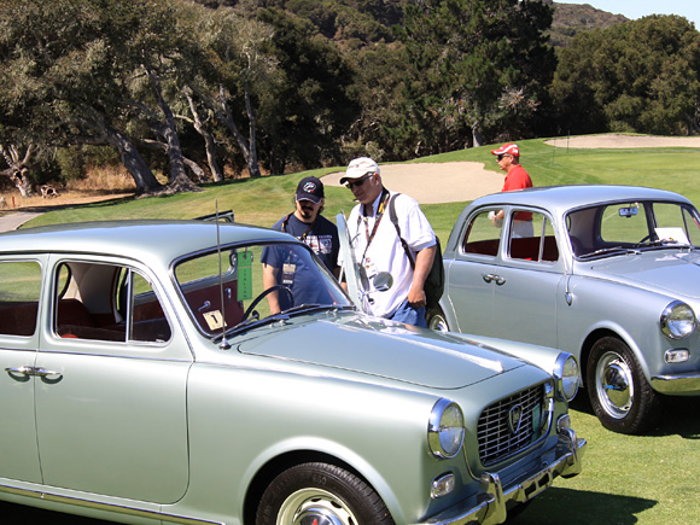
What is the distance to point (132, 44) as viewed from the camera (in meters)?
41.3

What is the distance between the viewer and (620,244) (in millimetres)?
7944

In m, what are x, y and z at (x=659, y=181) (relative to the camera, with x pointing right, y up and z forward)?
(9.59, 2.51, 29.79)

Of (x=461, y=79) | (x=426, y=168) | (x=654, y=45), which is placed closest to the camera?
(x=426, y=168)

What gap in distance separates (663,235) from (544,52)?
5686 centimetres

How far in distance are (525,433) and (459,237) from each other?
4.37 metres

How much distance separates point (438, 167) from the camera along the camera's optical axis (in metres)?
35.9

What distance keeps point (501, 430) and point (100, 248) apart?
2.23 m

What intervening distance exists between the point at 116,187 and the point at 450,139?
865 inches

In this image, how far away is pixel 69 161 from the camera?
57.8 meters

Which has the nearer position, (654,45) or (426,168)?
(426,168)

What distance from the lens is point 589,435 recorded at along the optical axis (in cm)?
701

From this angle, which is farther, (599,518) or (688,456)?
(688,456)

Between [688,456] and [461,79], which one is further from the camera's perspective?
[461,79]

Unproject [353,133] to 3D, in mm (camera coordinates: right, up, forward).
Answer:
(197, 9083, 66885)

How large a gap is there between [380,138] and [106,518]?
205 ft

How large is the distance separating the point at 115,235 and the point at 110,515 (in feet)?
4.70

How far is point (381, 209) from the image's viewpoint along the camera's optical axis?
6.57 m

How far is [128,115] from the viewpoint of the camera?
45844 mm

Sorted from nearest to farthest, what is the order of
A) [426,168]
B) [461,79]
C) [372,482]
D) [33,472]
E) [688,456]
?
[372,482] → [33,472] → [688,456] → [426,168] → [461,79]

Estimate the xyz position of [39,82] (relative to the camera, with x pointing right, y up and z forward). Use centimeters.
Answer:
(-1322, 765, 4005)

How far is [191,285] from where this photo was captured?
477cm

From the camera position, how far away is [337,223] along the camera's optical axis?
6677 millimetres
